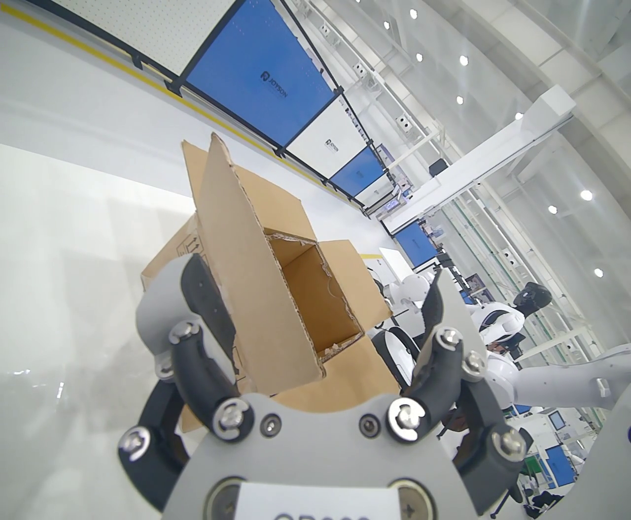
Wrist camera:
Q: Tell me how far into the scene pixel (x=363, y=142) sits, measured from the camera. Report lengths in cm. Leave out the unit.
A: 380.3
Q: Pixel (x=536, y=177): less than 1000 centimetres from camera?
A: yes
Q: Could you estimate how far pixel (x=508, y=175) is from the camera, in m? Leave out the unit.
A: 6.300
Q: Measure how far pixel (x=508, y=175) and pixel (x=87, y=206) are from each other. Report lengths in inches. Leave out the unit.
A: 332.7
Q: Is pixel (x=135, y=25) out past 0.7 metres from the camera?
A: yes
